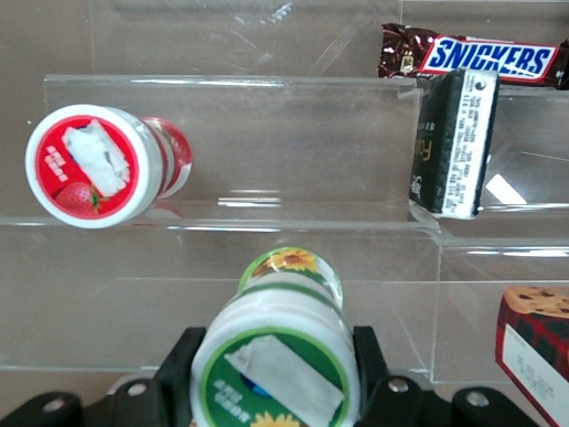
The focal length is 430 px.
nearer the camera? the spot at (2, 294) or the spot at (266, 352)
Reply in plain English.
The spot at (266, 352), I think.
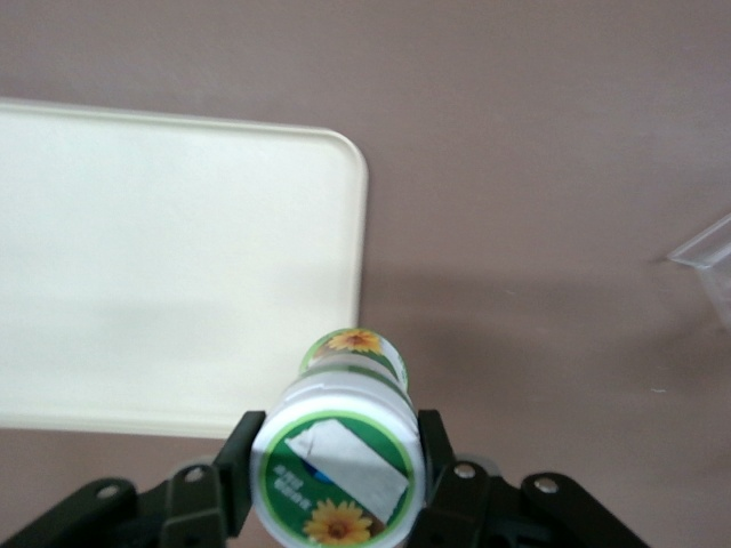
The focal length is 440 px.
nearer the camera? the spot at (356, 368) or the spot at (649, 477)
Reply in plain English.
The spot at (356, 368), I think.
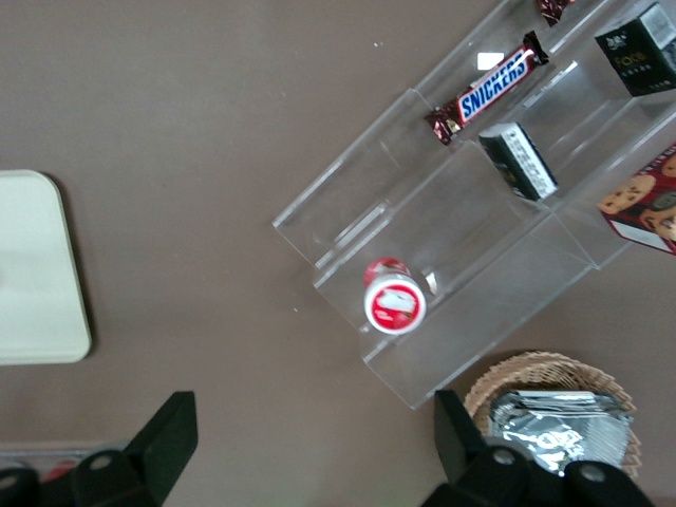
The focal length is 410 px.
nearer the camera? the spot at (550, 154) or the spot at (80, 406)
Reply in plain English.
The spot at (550, 154), I think.
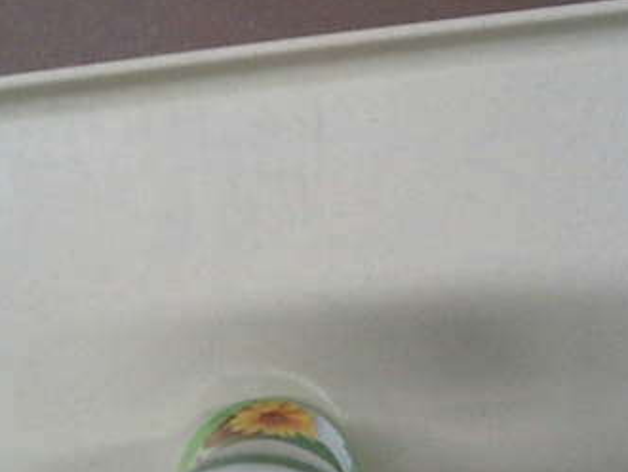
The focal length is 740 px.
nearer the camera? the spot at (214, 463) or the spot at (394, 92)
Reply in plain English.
The spot at (214, 463), I think.
